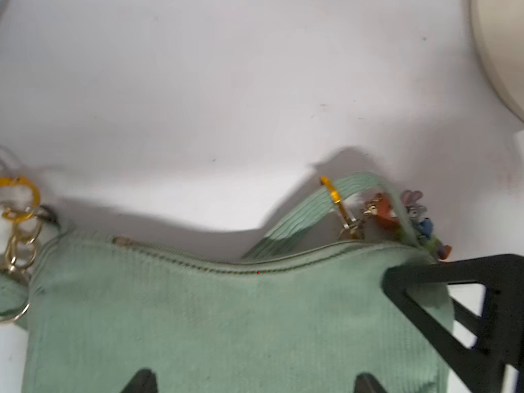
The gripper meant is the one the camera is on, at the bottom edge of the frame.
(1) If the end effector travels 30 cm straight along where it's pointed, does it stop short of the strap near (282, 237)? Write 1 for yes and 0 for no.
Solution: 0
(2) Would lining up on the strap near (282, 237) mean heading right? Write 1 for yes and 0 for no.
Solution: 1
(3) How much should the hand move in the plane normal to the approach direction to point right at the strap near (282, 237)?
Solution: right by 1.7 cm / down by 4.6 cm
